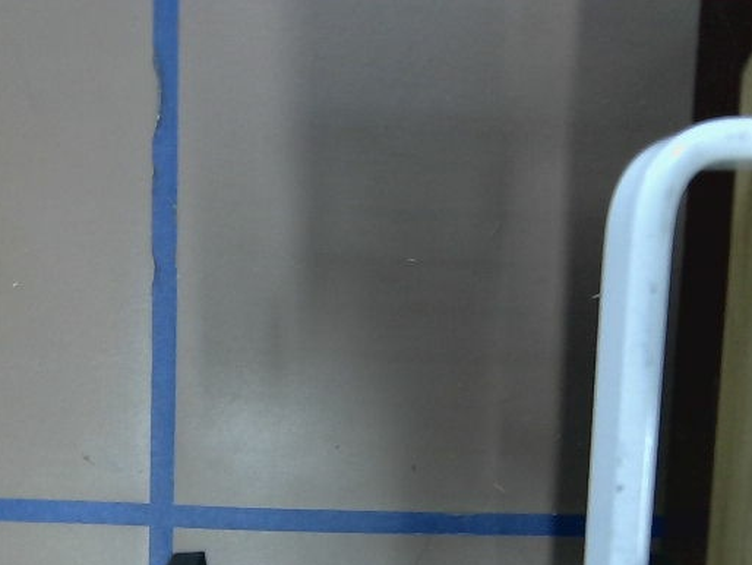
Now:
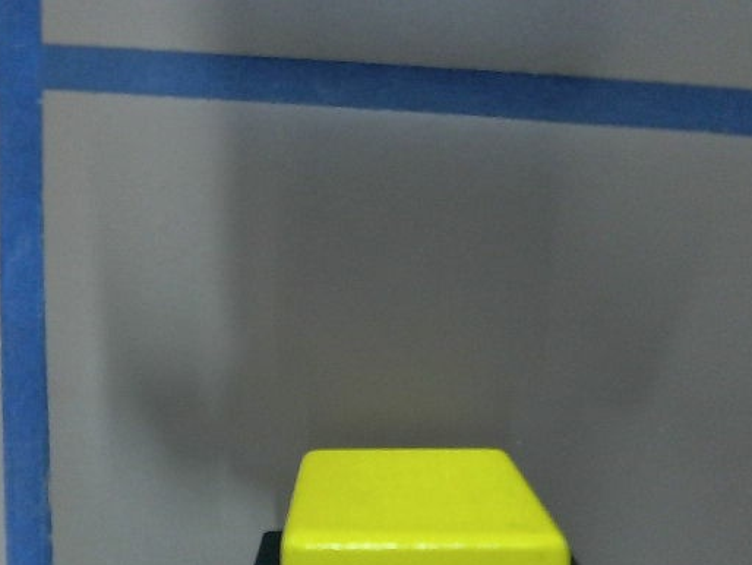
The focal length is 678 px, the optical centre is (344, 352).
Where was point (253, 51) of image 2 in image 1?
out of view
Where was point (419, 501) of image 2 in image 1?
out of view
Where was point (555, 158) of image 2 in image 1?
out of view
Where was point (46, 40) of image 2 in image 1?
out of view
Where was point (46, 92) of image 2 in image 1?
out of view
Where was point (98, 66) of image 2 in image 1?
out of view
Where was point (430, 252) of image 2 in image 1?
out of view
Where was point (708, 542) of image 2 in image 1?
[7, 184]
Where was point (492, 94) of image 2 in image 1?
out of view
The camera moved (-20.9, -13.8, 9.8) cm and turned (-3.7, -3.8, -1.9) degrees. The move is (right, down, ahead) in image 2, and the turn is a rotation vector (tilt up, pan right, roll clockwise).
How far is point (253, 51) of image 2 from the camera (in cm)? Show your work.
Match in image 1: out of view, so can't triangulate
Depth by eye ≈ 15.5 cm
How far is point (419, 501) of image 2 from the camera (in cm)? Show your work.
Match in image 1: out of view, so can't triangulate
Depth by eye ≈ 13.0 cm
